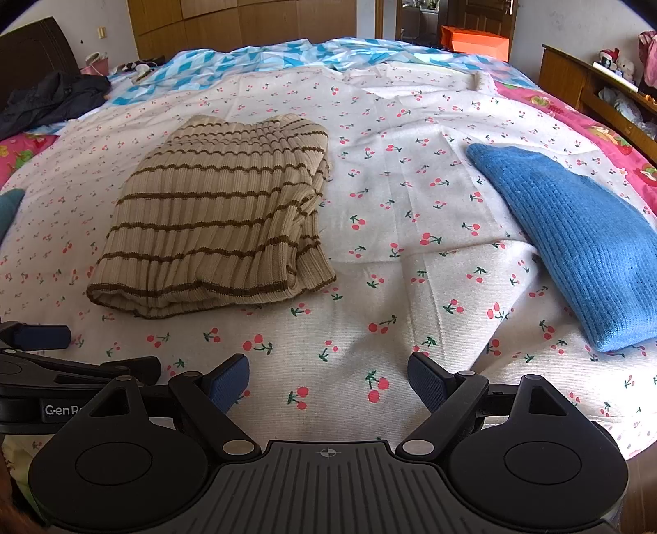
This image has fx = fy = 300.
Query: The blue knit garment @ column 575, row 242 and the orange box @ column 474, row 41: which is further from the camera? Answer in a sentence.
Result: The orange box, it's more distant.
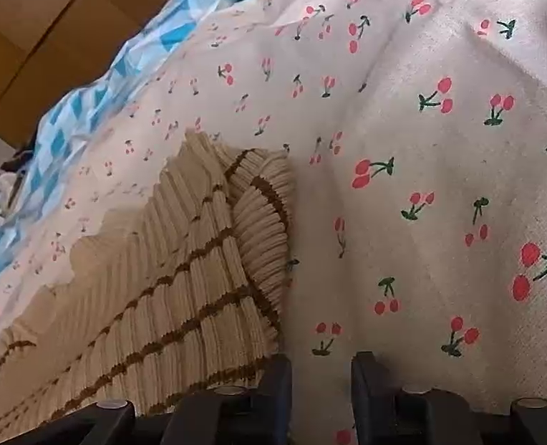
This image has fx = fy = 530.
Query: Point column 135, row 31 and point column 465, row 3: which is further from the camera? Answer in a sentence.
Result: Point column 135, row 31, it's more distant.
